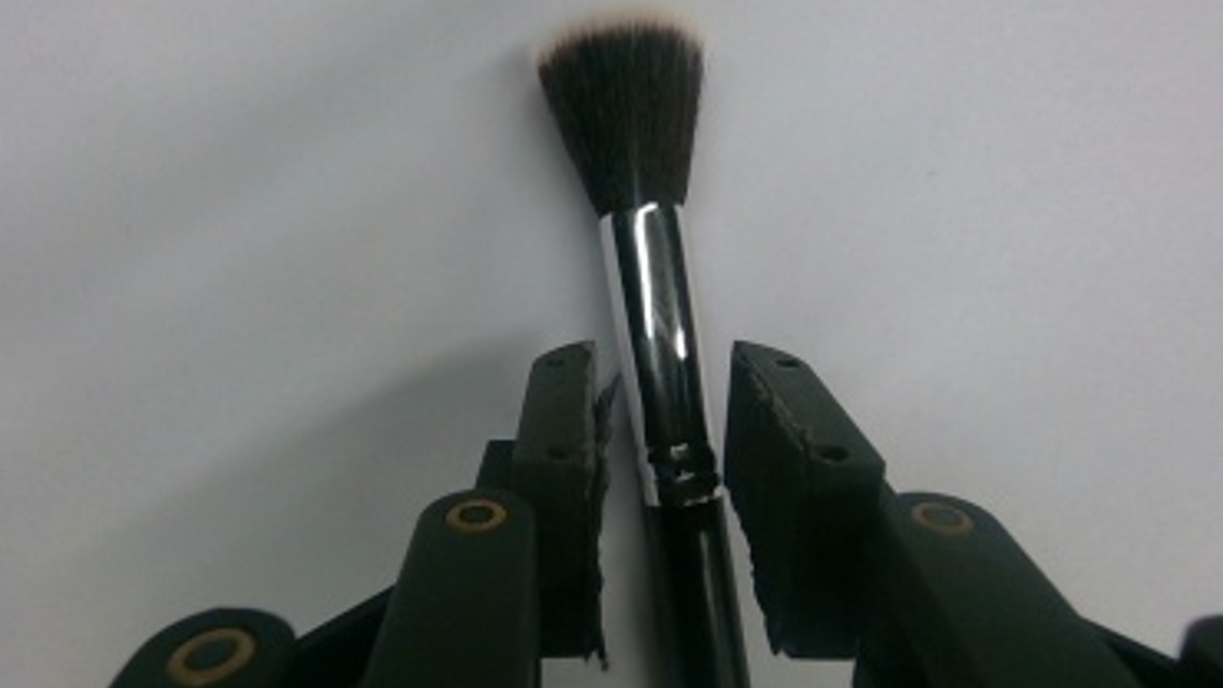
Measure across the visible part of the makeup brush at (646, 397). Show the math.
Actual size ~ 8.8 cm
Opposite edges: (617, 21), (667, 655)
Size in the image = sqrt((667 - 617)**2 + (655 - 21)**2) = 636 px
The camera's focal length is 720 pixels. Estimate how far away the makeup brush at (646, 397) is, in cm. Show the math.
Depth = focal length * actual size / size in the image = 720 * 8.8 / 636 = 10.0 cm
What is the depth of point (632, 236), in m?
0.099
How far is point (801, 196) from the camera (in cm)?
12.8
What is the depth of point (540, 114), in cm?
12.6
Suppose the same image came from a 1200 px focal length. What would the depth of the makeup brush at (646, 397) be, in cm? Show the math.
Depth = focal length * actual size / size in the image = 1200 * 8.8 / 636 = 16.6 cm
